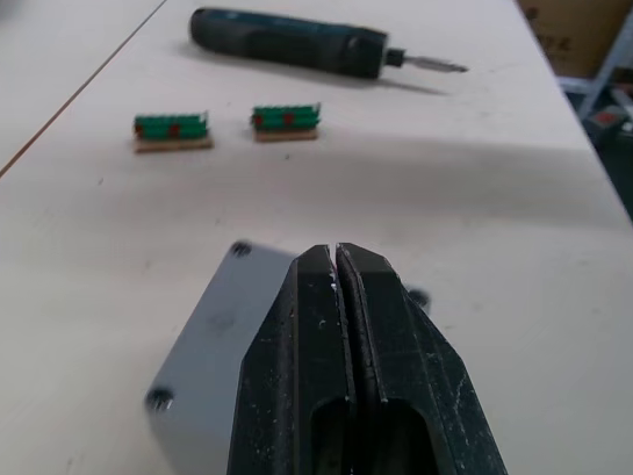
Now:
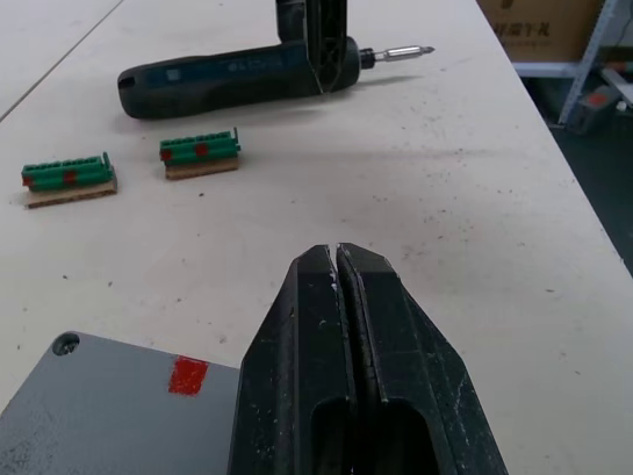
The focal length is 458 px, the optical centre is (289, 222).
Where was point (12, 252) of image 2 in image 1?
[128, 188]
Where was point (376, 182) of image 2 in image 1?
[437, 163]
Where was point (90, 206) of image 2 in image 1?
[191, 156]
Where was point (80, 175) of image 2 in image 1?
[185, 129]
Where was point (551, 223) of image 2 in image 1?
[583, 212]
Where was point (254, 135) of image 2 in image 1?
[328, 112]
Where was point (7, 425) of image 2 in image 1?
[216, 297]
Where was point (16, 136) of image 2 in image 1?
[113, 89]
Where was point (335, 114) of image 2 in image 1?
[397, 101]
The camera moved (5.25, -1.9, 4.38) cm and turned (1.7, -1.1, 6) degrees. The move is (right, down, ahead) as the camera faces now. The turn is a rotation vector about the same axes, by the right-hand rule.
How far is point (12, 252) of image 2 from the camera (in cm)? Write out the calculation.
In image 1: (128, 188)
Lens distortion: small
Without the rotation = (128, 188) rotated by (-1.7, 1.1, -6) degrees = (136, 218)
Disparity in x = 136 - 12 = 124 px
Pixels from centre = 136 - 289 = -153 px
Depth = (focal length · move right - pixels from centre · move ahead) / disparity = (458 · 5.25 - (-153) · 4.38) / 124 = (2404.5 - (-670.14)) / 124 = 3074.64 / 124 = 24.8 cm
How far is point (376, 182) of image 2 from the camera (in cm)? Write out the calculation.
In image 1: (437, 163)
Lens distortion: small
Without the rotation = (437, 163) rotated by (-1.7, 1.1, -6) degrees = (440, 161)
Disparity in x = 440 - 376 = 64 px
Pixels from centre = 440 - 289 = 151 px
Depth = (focal length · move right - pixels from centre · move ahead) / disparity = (458 · 5.25 - 151 · 4.38) / 64 = (2404.5 - 661.38) / 64 = 1743.12 / 64 = 27.2 cm
